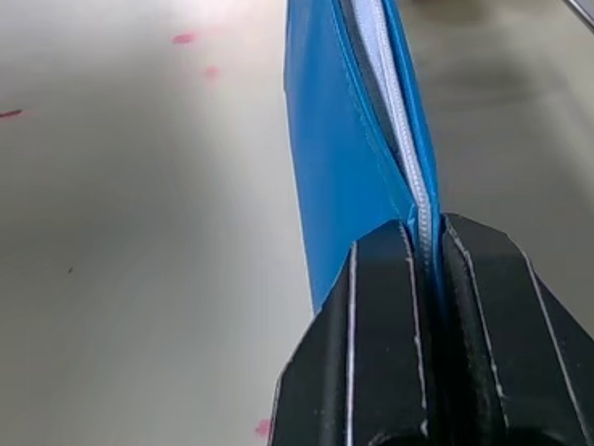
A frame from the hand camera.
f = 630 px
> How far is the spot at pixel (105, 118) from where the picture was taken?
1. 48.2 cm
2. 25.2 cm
2.
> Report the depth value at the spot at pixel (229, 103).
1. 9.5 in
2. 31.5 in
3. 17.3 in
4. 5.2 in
1.
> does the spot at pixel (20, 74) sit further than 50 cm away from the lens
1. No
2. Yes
1.
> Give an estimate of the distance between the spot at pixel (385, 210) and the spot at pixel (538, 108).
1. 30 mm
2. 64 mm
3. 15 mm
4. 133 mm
4.
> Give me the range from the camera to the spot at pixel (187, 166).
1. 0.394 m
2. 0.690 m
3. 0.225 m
3.
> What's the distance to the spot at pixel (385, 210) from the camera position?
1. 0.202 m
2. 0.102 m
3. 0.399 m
2.
